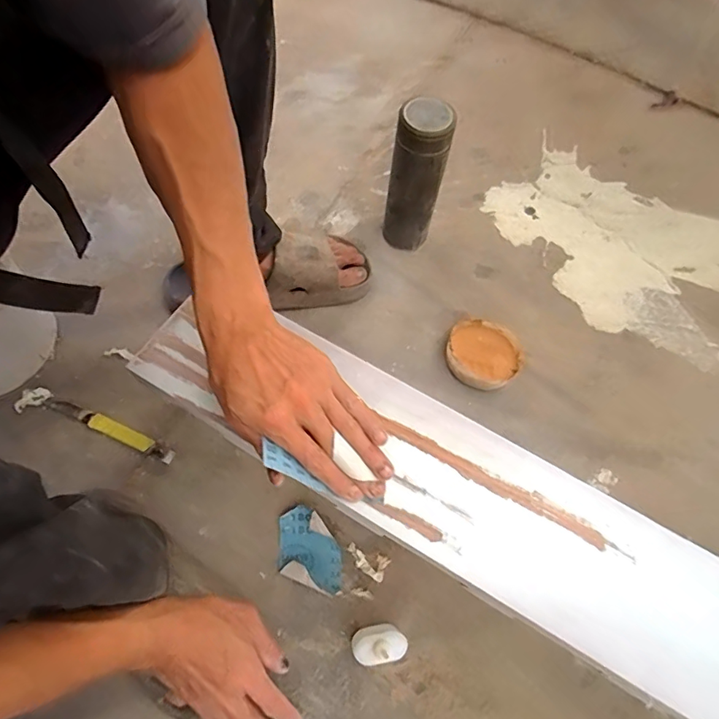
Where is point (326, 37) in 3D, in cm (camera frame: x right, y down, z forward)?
(-6.6, -64.4, 98.2)

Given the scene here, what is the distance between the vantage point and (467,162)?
0.836m

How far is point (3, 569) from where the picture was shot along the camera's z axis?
0.748ft

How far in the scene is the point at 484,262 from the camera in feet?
2.439

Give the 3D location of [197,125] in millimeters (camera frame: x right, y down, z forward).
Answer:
(-111, -161, 337)

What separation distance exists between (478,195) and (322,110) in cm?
33.0

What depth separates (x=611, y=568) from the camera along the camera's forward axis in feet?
1.255

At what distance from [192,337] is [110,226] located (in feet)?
1.279

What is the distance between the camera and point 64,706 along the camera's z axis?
0.496 meters

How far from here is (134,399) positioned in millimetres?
615

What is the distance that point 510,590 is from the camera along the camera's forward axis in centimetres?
37.3

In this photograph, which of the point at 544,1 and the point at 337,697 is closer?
the point at 337,697

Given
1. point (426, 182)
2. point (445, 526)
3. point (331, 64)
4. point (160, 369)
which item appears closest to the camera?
point (445, 526)

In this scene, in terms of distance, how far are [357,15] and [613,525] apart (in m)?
1.082

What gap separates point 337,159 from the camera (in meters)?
0.822

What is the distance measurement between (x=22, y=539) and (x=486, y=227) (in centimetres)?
71.4

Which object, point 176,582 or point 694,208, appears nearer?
point 176,582

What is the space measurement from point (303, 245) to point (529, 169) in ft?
1.439

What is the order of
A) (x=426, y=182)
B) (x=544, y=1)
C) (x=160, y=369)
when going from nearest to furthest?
(x=160, y=369), (x=426, y=182), (x=544, y=1)

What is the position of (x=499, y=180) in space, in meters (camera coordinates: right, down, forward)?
(0.233, -0.297, 0.816)

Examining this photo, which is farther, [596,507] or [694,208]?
[694,208]

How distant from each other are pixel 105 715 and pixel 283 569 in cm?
21.5

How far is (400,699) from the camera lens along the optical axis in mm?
503
